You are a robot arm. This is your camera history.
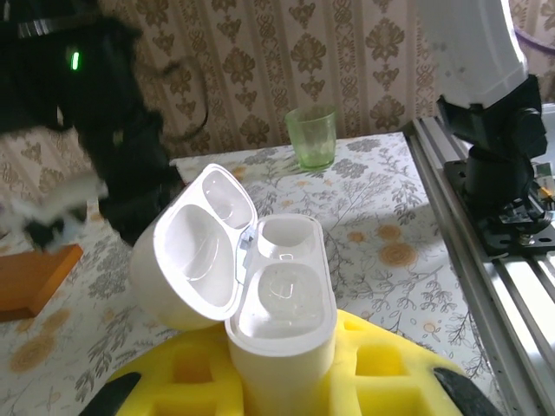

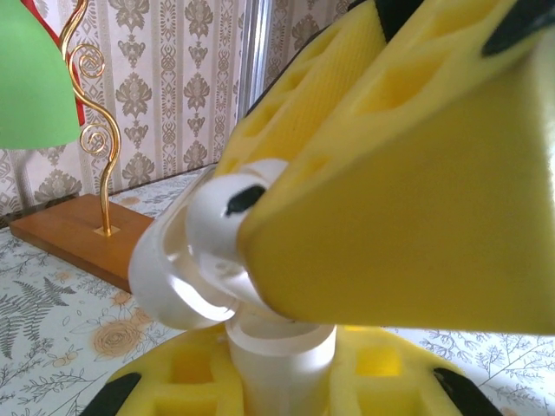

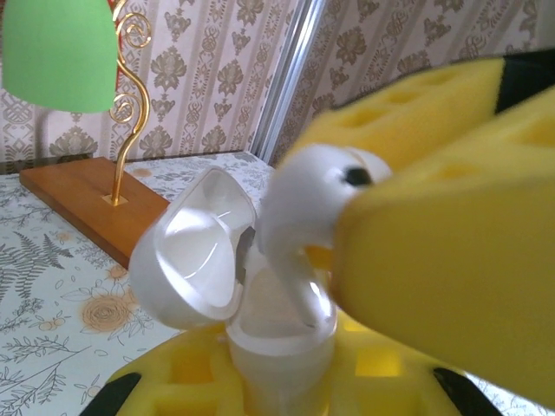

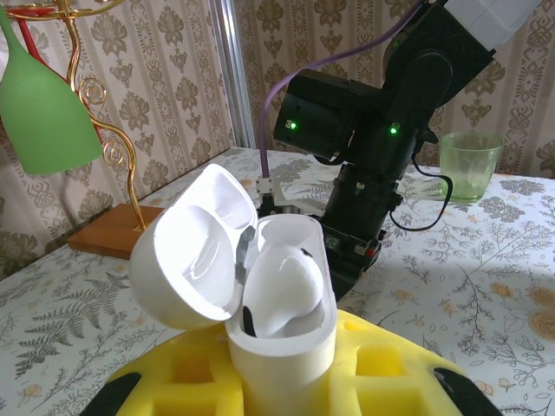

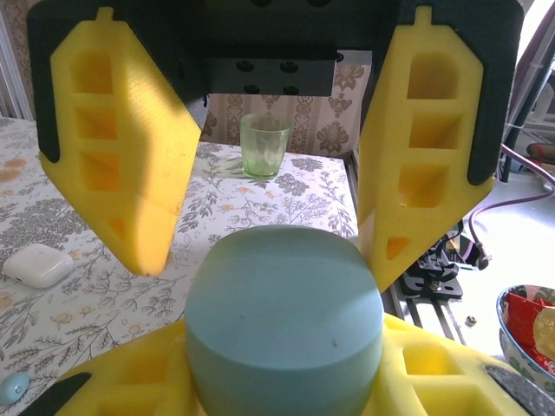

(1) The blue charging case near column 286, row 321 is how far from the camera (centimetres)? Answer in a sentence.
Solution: The image puts the blue charging case near column 286, row 321 at a depth of 5.9 cm.
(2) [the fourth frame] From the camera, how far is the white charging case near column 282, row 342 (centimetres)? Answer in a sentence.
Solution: From the lens, the white charging case near column 282, row 342 is about 5.8 cm away.
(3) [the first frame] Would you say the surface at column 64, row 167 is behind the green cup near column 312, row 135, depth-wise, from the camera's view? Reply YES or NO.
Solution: YES
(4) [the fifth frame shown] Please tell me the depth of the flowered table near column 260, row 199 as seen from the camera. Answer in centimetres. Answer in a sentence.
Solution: The flowered table near column 260, row 199 appears at a camera distance of 52.3 cm.
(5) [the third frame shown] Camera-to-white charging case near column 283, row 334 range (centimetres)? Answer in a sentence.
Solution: The estimated depth of the white charging case near column 283, row 334 from the camera is 6.0 cm.
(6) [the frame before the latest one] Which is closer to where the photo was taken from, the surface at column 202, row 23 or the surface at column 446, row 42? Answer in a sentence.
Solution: Of the surface at column 202, row 23 and the surface at column 446, row 42, the camera is closer to the surface at column 446, row 42.
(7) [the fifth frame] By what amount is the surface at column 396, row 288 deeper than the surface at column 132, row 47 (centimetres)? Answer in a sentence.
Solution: The difference in camera distance, the surface at column 396, row 288 minus the surface at column 132, row 47, is 31.6 cm.
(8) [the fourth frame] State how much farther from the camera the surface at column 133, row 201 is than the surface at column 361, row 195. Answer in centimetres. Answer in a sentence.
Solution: The distance from the camera to the surface at column 133, row 201 minus the distance to the surface at column 361, row 195 comes out to 21.3 cm.
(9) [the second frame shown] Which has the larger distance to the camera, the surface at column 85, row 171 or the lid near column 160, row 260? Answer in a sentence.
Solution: From the camera's viewpoint, the farther of the surface at column 85, row 171 and the lid near column 160, row 260 is the surface at column 85, row 171.
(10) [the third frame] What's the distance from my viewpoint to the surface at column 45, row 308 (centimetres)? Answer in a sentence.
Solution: The depth at the surface at column 45, row 308 is 30.4 cm.
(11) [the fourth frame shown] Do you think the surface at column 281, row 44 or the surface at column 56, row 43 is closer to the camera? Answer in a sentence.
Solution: Between the surface at column 281, row 44 and the surface at column 56, row 43, the one that comes first in depth is the surface at column 56, row 43.
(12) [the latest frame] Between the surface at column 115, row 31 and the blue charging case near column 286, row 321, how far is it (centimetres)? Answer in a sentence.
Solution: The blue charging case near column 286, row 321 and the surface at column 115, row 31 are 7.6 cm apart.
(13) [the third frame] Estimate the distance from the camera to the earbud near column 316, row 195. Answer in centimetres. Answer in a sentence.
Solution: The image puts the earbud near column 316, row 195 at a depth of 4.3 cm.
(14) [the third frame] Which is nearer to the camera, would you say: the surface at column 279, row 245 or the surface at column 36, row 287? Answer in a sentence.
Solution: Of the surface at column 36, row 287 and the surface at column 279, row 245, the one nearer the lens is the surface at column 279, row 245.
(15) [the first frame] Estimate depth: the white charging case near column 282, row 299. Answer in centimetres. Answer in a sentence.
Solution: The z-distance from the camera to the white charging case near column 282, row 299 is 6.7 cm.
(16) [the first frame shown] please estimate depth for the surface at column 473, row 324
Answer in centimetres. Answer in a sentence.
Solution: The estimated depth of the surface at column 473, row 324 from the camera is 28.1 cm.
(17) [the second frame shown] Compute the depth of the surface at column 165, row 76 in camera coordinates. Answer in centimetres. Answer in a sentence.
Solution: In camera coordinates, the surface at column 165, row 76 has a depth of 60.3 cm.
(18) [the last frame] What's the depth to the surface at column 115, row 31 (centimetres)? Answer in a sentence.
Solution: Seen from the camera, the surface at column 115, row 31 lies at a depth of 7.9 cm.
